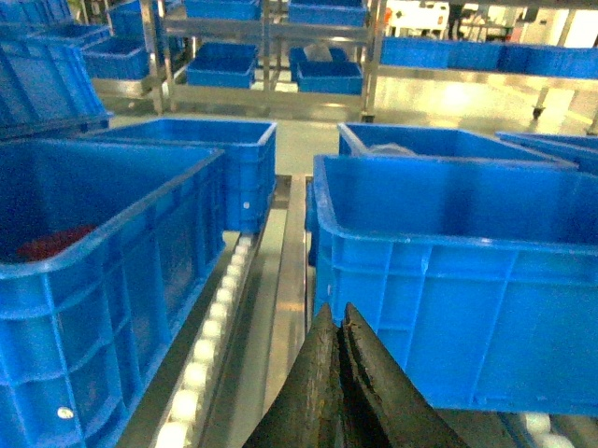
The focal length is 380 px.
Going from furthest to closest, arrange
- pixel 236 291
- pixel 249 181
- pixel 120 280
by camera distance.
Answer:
pixel 249 181 → pixel 236 291 → pixel 120 280

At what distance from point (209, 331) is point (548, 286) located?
1.122 ft

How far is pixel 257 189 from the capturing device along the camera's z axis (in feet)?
2.22

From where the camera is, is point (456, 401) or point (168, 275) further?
point (168, 275)

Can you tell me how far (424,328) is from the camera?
300 millimetres

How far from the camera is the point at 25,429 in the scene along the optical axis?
24.1 cm

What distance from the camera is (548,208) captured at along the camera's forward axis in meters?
0.61

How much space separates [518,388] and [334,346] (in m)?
0.32

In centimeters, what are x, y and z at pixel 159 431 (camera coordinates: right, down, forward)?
(-12.5, 16.9, 31.7)

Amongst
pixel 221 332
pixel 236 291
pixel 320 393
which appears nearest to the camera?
pixel 320 393

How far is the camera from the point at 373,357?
0.08 m

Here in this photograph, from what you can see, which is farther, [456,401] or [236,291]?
[236,291]

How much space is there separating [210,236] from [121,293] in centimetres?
27.5

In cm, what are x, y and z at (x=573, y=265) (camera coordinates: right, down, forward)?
(19.7, 2.5, 27.7)

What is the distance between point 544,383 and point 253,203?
1.640 ft

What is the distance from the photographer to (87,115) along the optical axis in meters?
0.90

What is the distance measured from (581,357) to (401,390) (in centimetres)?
33.4

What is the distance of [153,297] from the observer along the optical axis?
1.168 feet

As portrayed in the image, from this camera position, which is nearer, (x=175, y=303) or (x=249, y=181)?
(x=175, y=303)

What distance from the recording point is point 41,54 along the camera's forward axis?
0.79m

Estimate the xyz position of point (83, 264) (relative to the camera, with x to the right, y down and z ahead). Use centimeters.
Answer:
(-14.2, 2.1, 23.9)

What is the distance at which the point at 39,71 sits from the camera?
2.573 feet

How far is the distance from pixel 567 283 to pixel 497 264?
5.6 centimetres
